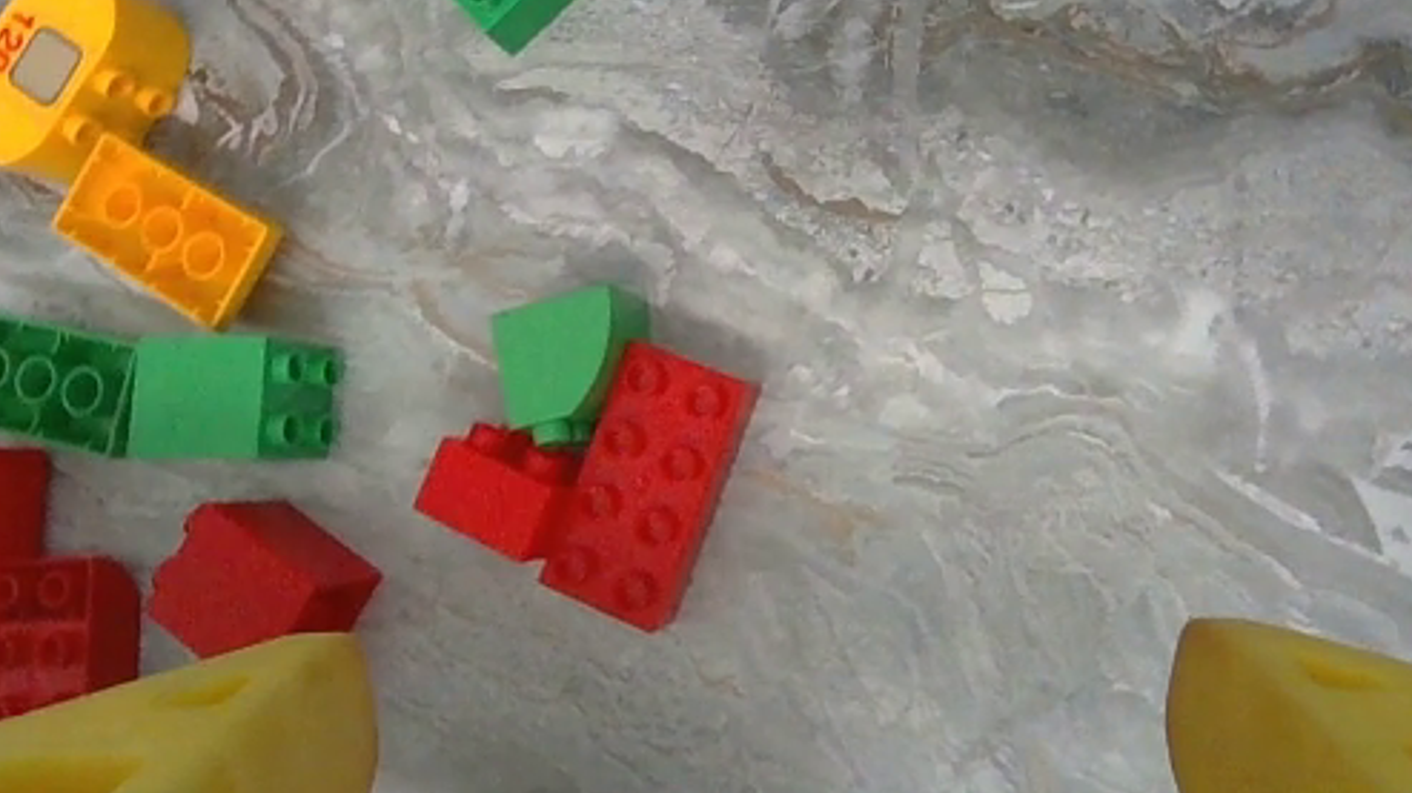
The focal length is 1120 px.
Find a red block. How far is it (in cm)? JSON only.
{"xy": [631, 528], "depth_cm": 26.8}
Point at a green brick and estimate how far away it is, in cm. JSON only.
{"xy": [27, 379], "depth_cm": 31.0}
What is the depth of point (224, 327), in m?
0.302
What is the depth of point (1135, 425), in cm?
26.7
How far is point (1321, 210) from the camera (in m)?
0.267
